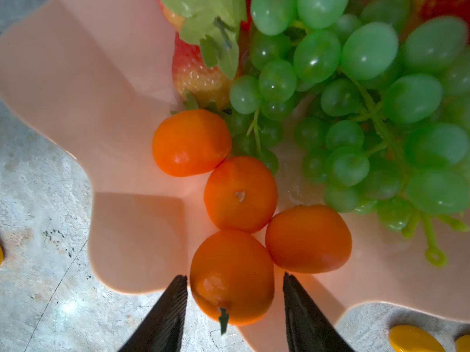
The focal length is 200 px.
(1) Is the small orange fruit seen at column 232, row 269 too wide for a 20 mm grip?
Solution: yes
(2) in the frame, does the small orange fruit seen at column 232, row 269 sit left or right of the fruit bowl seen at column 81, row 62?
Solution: right
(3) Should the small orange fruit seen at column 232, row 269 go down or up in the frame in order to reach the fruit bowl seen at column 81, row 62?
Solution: up
